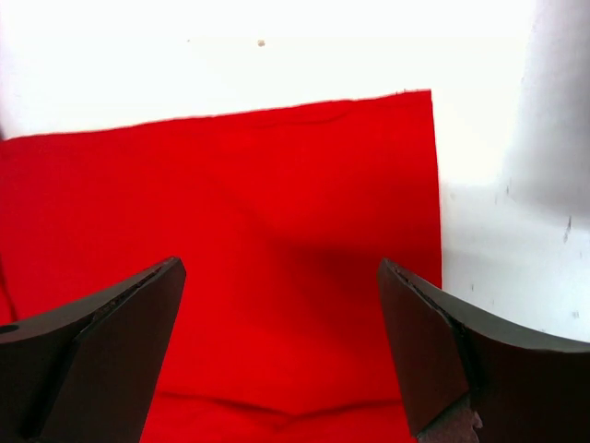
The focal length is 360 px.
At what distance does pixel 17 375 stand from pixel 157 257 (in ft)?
0.798

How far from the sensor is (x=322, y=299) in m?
0.267

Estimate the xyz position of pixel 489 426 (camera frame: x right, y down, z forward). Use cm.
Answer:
(3.8, 3.9, 7.0)

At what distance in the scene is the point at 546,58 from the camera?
0.666 feet

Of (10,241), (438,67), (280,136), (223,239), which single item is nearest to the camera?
(438,67)

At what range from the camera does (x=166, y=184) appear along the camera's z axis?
0.925 feet

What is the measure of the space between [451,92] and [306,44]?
0.320ft

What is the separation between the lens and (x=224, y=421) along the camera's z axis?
0.312m

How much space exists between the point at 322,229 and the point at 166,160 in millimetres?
132

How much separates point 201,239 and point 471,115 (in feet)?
0.678

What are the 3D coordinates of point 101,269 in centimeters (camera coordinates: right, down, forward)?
(-16.9, 3.7, 31.3)

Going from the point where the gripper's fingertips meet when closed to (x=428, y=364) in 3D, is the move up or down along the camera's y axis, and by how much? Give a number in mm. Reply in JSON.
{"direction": "down", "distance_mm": 20}

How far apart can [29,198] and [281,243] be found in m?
0.239

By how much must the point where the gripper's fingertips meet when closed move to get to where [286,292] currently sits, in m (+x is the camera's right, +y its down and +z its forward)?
(-0.001, 0.033, 0.125)

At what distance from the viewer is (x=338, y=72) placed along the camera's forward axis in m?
0.235

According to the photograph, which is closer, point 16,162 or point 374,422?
point 374,422

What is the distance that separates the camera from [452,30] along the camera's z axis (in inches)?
8.38

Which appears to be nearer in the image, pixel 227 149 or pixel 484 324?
pixel 484 324

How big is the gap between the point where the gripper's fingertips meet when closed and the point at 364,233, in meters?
0.115

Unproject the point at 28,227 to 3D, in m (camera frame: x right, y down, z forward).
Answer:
(-0.246, 0.000, 0.329)

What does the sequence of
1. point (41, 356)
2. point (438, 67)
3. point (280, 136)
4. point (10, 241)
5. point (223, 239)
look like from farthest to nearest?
point (10, 241), point (223, 239), point (280, 136), point (438, 67), point (41, 356)

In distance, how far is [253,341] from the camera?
0.289 m

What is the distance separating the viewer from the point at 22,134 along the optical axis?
1.030 ft

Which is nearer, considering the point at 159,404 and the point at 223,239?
the point at 223,239

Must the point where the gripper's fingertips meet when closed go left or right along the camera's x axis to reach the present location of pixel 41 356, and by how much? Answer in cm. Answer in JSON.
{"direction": "left", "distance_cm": 4.1}

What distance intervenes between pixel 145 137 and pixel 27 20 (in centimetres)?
13.9

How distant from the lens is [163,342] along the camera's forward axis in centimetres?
12.9
